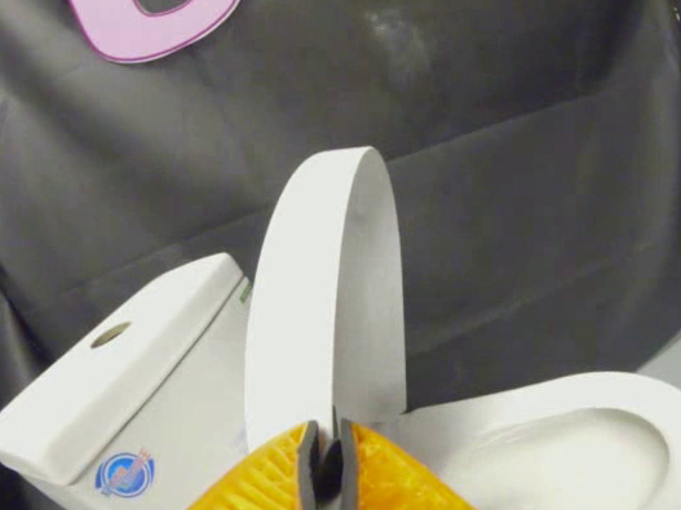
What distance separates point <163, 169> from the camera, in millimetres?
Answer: 584mm
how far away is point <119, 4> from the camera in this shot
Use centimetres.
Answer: 47.9cm
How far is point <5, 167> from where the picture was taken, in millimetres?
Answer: 511mm
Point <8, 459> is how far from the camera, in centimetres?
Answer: 20.0cm
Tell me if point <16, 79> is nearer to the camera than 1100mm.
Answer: yes
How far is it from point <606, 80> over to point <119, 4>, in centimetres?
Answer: 89.8cm
